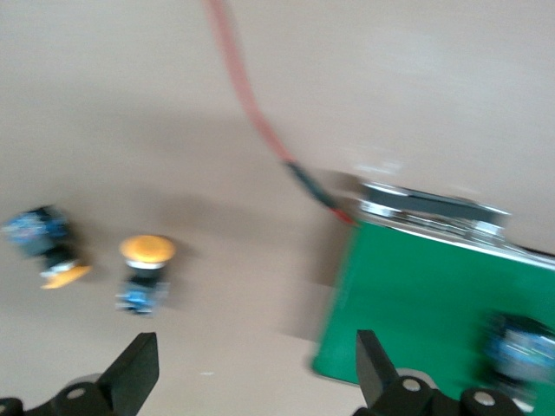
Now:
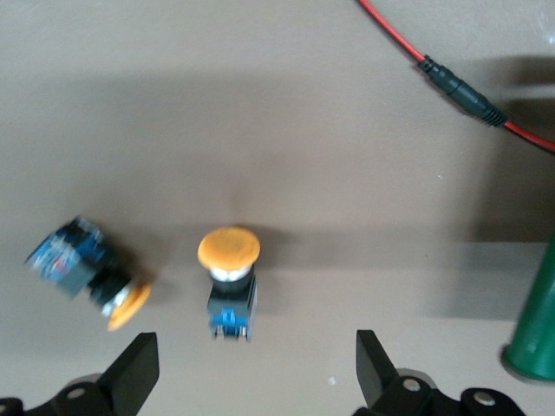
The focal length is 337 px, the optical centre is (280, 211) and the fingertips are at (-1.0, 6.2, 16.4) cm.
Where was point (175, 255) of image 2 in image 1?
[113, 247]
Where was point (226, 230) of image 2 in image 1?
[151, 237]
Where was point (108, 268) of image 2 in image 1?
[63, 245]
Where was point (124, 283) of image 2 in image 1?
[70, 259]
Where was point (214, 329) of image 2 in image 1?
[128, 305]
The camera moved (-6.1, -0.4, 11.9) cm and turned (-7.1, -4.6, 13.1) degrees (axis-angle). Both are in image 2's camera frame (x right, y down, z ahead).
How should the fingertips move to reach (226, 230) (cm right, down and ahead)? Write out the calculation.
Same point in image 1: (151, 237)
Lens distortion: small
Corrected for the turn = (151, 237) rotated by (7.1, 4.6, -13.1) degrees = (186, 220)
Parallax in x = 186 - 226 = -40 px
Pixels from centre = 186 - 280 = -94 px
Depth = (focal length * move right - pixels from centre * move ahead) / parallax = (337 * (-6.1) - (-94) * 11.9) / (-40) = (-2055.7 - (-1118.6)) / (-40) = -937.1 / (-40) = 23.4 cm
Right of the camera = (x - centre x) * depth / focal length = (226 - 280) * 23.4 / 337 = -3.7 cm
Down from the camera = (y - centre y) * depth / focal length = (230 - 211) * 23.4 / 337 = 1.3 cm
From the fingertips = (right, down, depth) - fingertips = (-3.7, 1.3, 23.4) - (-1.0, 6.2, 16.4) = (-2.7, -4.9, 7.0) cm
Is that point where the fingertips would close? no
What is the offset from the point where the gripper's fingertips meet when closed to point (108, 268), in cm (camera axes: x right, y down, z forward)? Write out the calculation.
Same point in image 1: (63, 245)
Lens distortion: small
Corrected for the turn = (63, 245) rotated by (7.1, 4.6, -13.1) degrees = (110, 245)
Parallax in y = 245 - 268 = -23 px
Pixels from centre = 245 - 211 = 34 px
Depth = (focal length * move down - pixels from centre * move ahead) / parallax = (337 * (-0.4) - 34 * 11.9) / (-23) = (-134.8 - 404.6) / (-23) = -539.4 / (-23) = 23.5 cm
Right of the camera = (x - centre x) * depth / focal length = (108 - 280) * 23.5 / 337 = -12.0 cm
Down from the camera = (y - centre y) * depth / focal length = (268 - 211) * 23.5 / 337 = 4.0 cm
From the fingertips = (right, down, depth) - fingertips = (-12.0, 4.0, 23.5) - (-1.0, 6.2, 16.4) = (-11.0, -2.2, 7.1) cm
Is that point where the fingertips would close? no
